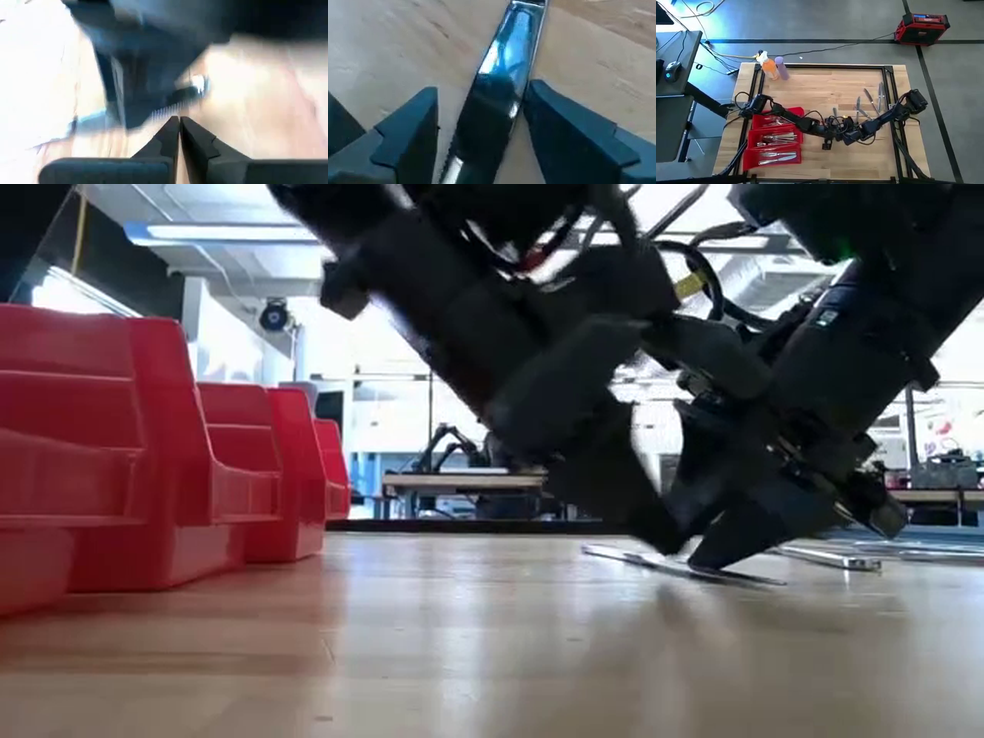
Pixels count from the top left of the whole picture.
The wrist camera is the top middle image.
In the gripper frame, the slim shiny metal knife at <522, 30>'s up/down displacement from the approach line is 2.3 centimeters up.
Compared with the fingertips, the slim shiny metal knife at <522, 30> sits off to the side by 1.1 centimeters right.
